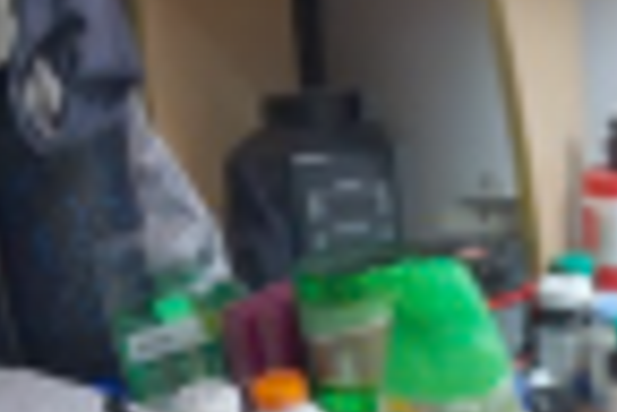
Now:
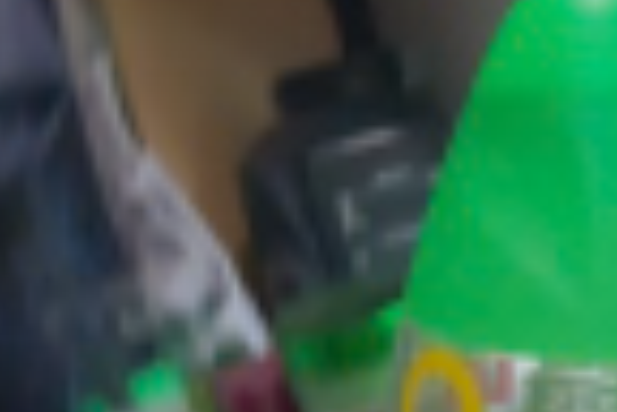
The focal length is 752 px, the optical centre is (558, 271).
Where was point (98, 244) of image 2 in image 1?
[126, 200]
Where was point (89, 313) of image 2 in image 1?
[121, 250]
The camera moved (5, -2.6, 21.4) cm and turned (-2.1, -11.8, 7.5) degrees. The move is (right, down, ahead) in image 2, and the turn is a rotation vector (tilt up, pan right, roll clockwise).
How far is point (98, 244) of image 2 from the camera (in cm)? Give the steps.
In image 1: (126, 200)
Lens distortion: too large to triangulate
Depth ≈ 44.9 cm
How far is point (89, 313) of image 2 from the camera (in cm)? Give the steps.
In image 1: (121, 250)
Lens distortion: too large to triangulate
Depth ≈ 41.3 cm
